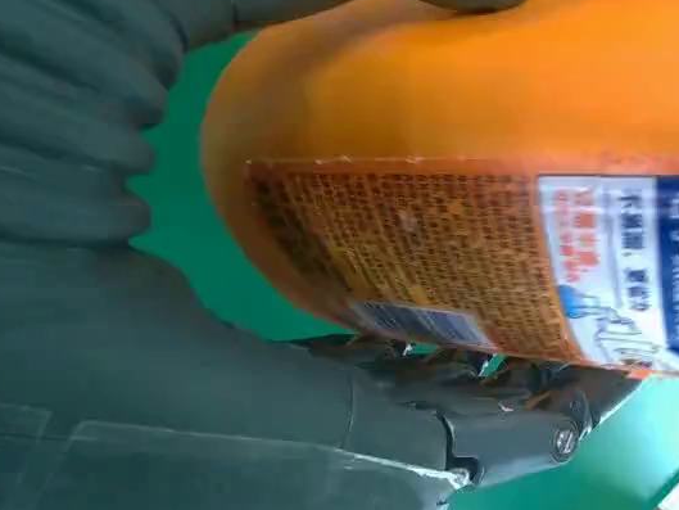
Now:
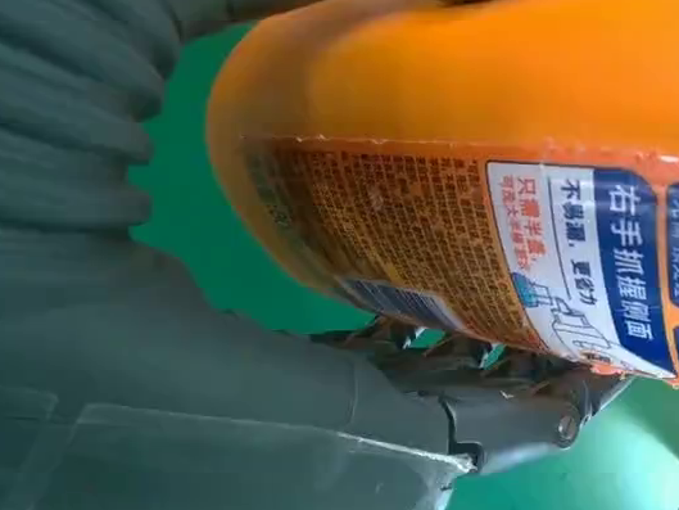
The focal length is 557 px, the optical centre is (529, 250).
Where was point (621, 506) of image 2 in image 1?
[655, 439]
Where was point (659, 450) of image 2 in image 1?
out of view
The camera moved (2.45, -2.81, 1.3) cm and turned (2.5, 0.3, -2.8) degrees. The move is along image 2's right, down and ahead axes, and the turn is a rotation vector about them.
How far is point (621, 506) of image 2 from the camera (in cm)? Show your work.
In image 1: (655, 439)
Lens distortion: small
With the camera's turn undone = (655, 439) rotated by (-2.5, -0.3, 2.8) degrees = (644, 472)
Disparity in y = 472 − 506 = -34 px
Pixels from centre = 472 − 250 = 222 px
Depth = (focal length × move down − pixels from centre × move ahead) ÷ disparity = (557 × (-2.81) − 222 × 1.3) ÷ (-34) = (-1565.17 − 288.6) ÷ (-34) = -1853.77 ÷ (-34) = 54.5 cm
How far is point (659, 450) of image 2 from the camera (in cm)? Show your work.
In image 1: out of view, so can't triangulate
Estimated depth ≈ 53.9 cm
